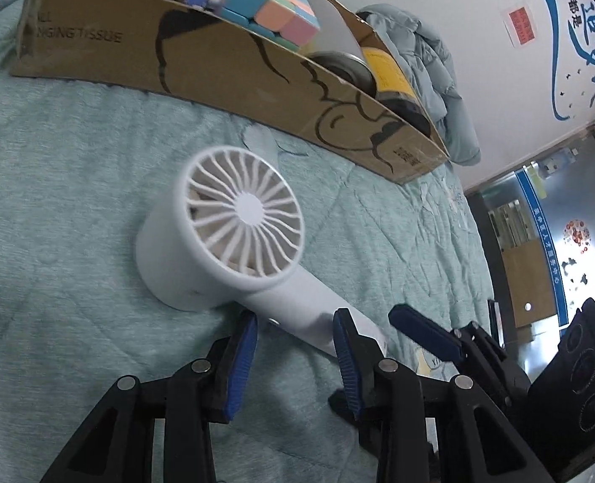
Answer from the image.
[request] Which of these is closer to the viewer: the surface at (170,132) or the surface at (163,368)? Tell me briefly.
[reply] The surface at (163,368).
[request] Out of the surface at (175,292) and the surface at (435,319), which is closer in? Tell me briefly.
[reply] The surface at (175,292) is in front.
[request] Roughly how far is the surface at (483,381) from the surface at (500,158) in the actual scene? [m] Tell me briefly.
[reply] Around 2.741 metres.
[request] Determine the distance from the surface at (435,319) to the surface at (175,292). [m] Tell me briefly.
[reply] Estimated: 0.307 metres.
[request] Quick one: the surface at (79,325) nearer the lens than the surface at (483,381)? Yes or no?
[reply] Yes.
[request] How far off is the surface at (500,158) from whoever took this picture? [m] Tell me briefly.
[reply] Roughly 1.897 metres from the viewpoint.
